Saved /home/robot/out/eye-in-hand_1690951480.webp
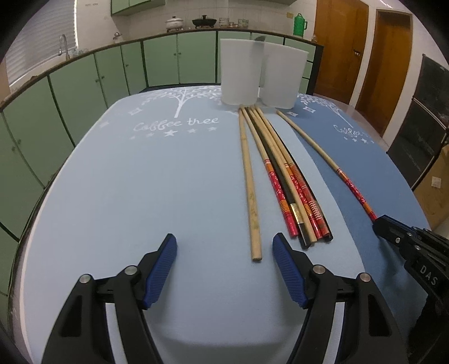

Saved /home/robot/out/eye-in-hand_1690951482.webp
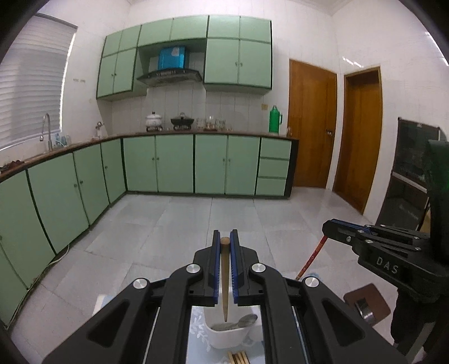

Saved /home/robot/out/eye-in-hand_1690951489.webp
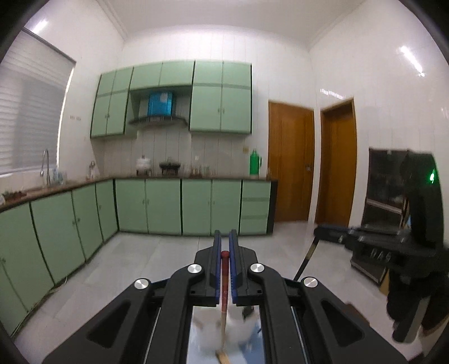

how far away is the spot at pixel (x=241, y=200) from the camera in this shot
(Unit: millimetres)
Approx. 2120 mm.
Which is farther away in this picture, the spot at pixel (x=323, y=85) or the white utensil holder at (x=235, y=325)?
The spot at pixel (x=323, y=85).
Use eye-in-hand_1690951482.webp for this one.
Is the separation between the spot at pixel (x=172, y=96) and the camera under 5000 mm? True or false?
True.
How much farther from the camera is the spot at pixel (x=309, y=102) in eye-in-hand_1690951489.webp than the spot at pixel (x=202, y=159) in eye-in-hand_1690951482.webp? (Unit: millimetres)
610 mm.
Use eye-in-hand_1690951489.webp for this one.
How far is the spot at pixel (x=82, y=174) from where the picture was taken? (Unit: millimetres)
Approx. 1786 mm.
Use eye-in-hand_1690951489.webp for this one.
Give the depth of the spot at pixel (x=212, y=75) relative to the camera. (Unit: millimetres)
Approx. 1908 mm.
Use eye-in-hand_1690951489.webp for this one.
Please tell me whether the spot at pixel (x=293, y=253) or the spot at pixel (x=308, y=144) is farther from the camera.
The spot at pixel (x=308, y=144).
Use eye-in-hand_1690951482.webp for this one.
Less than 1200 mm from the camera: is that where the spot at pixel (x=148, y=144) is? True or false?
False.
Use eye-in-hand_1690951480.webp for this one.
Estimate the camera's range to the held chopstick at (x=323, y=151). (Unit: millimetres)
Approx. 196 mm.
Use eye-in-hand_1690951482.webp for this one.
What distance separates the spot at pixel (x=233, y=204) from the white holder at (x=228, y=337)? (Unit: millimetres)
Approx. 1778 mm.
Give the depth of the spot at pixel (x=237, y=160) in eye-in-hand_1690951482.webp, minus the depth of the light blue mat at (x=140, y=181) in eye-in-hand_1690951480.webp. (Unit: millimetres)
1756 mm.
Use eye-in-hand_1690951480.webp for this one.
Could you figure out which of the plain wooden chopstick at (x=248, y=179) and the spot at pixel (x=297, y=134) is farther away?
The spot at pixel (x=297, y=134).
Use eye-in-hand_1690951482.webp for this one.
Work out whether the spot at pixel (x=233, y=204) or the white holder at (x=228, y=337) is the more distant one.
The spot at pixel (x=233, y=204).
